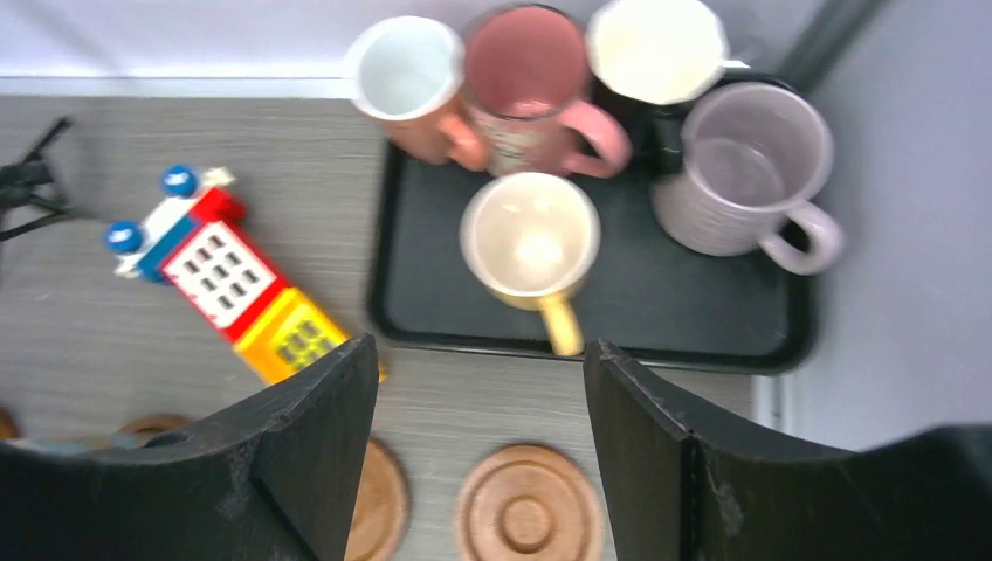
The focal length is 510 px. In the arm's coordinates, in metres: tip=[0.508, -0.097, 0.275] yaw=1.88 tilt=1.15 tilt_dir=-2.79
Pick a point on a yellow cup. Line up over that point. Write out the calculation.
Yellow cup: at (532, 246)
Where the gripper would land: (518, 397)
Offset right in the picture ≈ 0.014 m
Offset up in the picture ≈ 0.094 m
Picture right, in the arm's axes = (cos(yaw), sin(yaw)) = (cos(1.88), sin(1.88)) = (-0.304, 0.953)
Picture up, in the arm's axes = (-sin(yaw), cos(yaw)) = (-0.953, -0.304)
Move = offset right · picture right + offset up · picture up = 0.014 · (-0.304, 0.953) + 0.094 · (-0.953, -0.304) = (-0.094, -0.015) m
New position = tip + move = (0.508, -0.097) + (-0.094, -0.015) = (0.414, -0.112) m
Distance to move = √((-0.094)² + (-0.015)²) = 0.095 m
Already lined up (within 0.02 m)? 0.095 ≥ 0.02, so no
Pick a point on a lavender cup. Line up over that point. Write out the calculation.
Lavender cup: at (744, 171)
Where the gripper would land: (518, 397)
Offset right in the picture ≈ 0.184 m
Offset up in the picture ≈ 0.172 m
Picture right, in the arm's axes = (cos(yaw), sin(yaw)) = (cos(1.88), sin(1.88)) = (-0.304, 0.953)
Picture up, in the arm's axes = (-sin(yaw), cos(yaw)) = (-0.953, -0.304)
Move = offset right · picture right + offset up · picture up = 0.184 · (-0.304, 0.953) + 0.172 · (-0.953, -0.304) = (-0.220, 0.123) m
New position = tip + move = (0.508, -0.097) + (-0.220, 0.123) = (0.288, 0.026) m
Distance to move = √((-0.220)² + 0.123²) = 0.252 m
Already lined up (within 0.02 m)? 0.252 ≥ 0.02, so no
